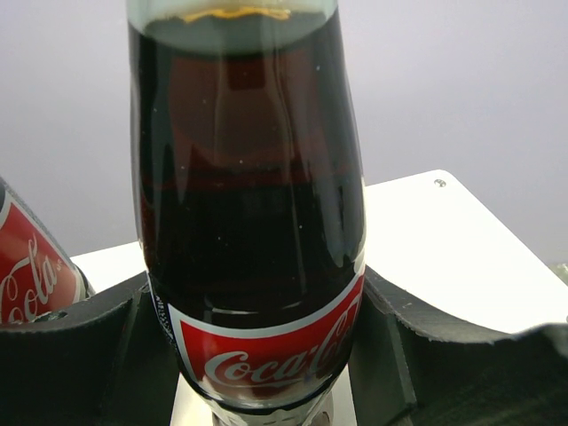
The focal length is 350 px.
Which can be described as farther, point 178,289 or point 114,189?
point 114,189

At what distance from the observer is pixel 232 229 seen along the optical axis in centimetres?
6.6

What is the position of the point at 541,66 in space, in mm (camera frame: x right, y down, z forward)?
(297, -171, 394)

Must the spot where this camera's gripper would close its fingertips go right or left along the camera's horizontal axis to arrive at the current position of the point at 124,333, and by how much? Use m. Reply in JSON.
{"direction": "left", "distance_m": 0.031}

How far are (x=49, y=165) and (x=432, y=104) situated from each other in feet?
1.52

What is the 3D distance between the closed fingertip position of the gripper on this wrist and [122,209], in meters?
0.38

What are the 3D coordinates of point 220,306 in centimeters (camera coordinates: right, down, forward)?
(-1.3, 1.8, 7.0)

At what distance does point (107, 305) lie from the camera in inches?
3.32

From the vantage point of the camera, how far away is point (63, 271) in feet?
0.39

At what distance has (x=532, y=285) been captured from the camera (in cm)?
26.8

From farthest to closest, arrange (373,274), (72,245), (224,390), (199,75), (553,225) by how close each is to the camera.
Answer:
(553,225)
(72,245)
(373,274)
(224,390)
(199,75)

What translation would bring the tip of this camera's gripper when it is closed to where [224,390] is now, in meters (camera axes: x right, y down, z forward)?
(-0.009, 0.026, -0.063)

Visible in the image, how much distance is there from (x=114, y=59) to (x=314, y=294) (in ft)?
1.17

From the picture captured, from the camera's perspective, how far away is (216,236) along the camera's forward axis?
0.218 ft

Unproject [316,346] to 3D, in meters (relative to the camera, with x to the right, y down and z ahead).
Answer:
(0.008, 0.030, 0.079)

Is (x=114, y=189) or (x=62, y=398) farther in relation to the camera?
(x=114, y=189)

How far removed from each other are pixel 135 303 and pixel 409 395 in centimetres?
6.6

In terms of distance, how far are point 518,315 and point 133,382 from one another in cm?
26.8

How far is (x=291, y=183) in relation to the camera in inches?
2.64

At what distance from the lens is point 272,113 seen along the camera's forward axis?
62mm

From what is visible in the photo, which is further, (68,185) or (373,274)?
(68,185)

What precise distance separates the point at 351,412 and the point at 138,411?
0.16m

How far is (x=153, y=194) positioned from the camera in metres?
0.07

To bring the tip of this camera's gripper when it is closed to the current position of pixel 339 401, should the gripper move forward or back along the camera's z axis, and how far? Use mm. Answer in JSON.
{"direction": "forward", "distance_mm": 64}

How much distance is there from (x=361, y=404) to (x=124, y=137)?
0.39 m

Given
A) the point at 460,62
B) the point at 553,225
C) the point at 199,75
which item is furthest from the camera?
the point at 553,225

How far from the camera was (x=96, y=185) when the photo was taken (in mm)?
437
